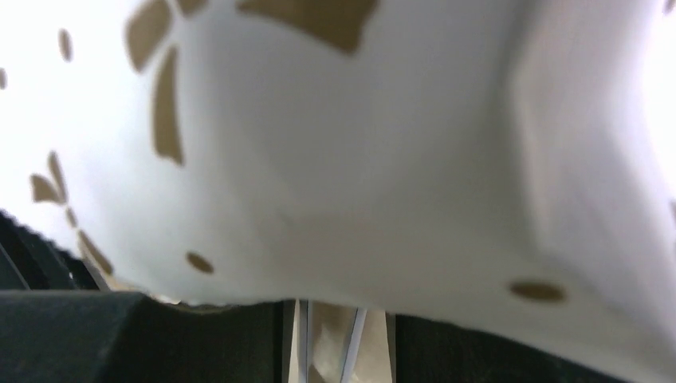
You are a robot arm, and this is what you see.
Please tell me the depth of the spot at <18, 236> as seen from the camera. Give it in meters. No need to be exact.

0.16 m.

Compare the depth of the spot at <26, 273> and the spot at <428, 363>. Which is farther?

The spot at <26, 273>.

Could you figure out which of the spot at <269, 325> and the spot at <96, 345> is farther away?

The spot at <269, 325>.

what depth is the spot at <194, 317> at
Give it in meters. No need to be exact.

0.04 m.

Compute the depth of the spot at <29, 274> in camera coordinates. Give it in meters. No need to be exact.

0.16 m.

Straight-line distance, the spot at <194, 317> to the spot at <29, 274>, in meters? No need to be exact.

0.17 m.

